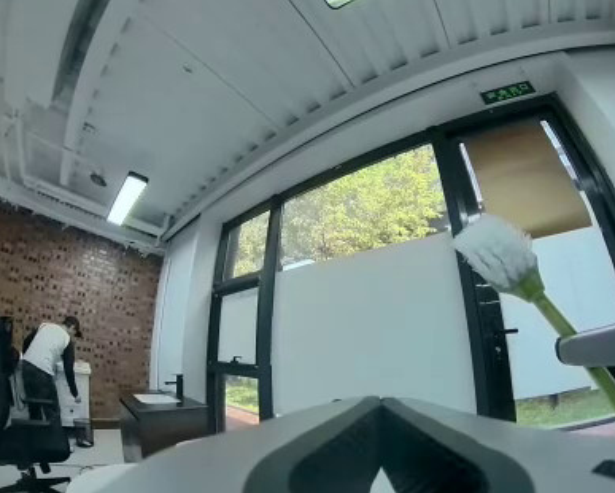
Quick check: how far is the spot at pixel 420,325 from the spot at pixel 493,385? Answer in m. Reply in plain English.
The distance is about 0.62 m.
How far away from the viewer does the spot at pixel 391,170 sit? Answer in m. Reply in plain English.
2.14 m, roughly.
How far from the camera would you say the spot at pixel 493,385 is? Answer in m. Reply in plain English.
It's 0.97 m away.
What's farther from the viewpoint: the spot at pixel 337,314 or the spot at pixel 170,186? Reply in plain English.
The spot at pixel 170,186 is the farther one.
